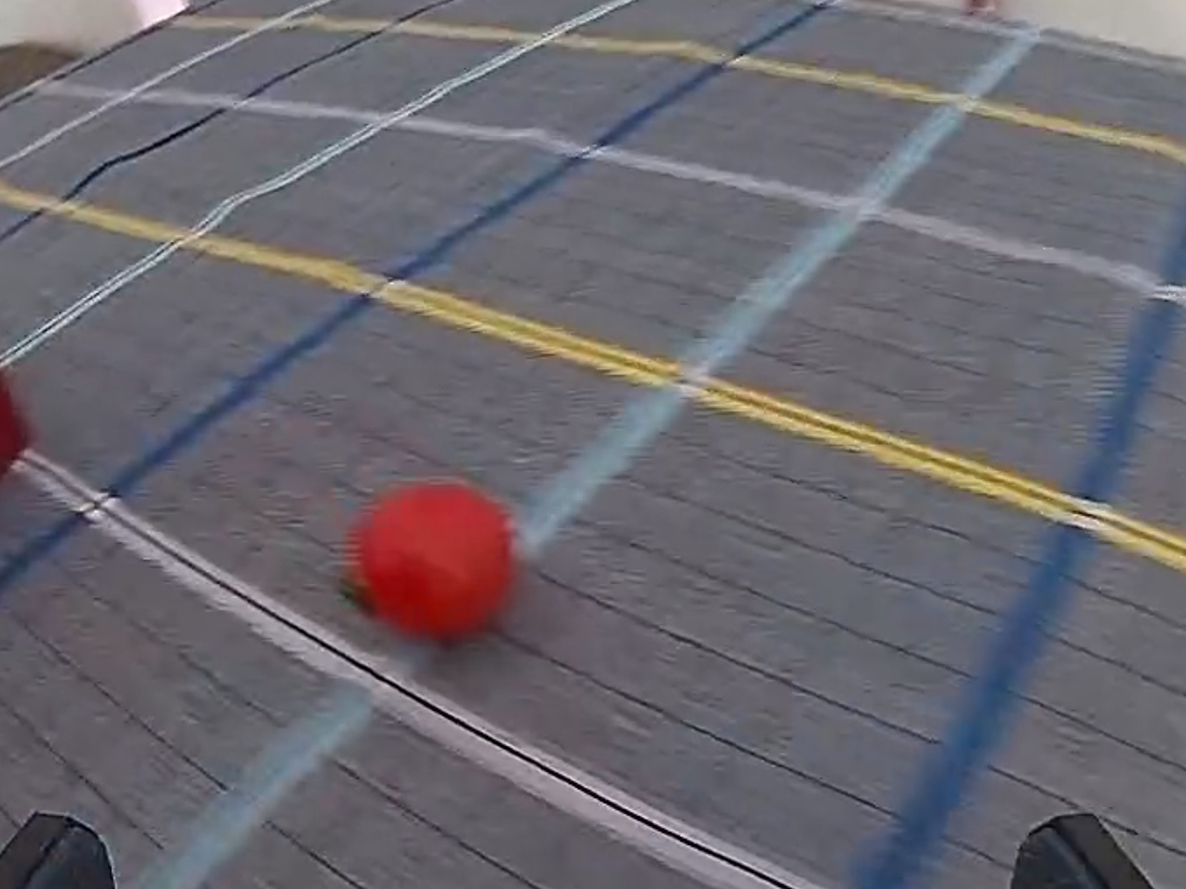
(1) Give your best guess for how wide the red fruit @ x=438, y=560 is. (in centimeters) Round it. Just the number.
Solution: 3
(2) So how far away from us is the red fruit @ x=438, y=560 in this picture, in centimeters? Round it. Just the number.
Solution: 20
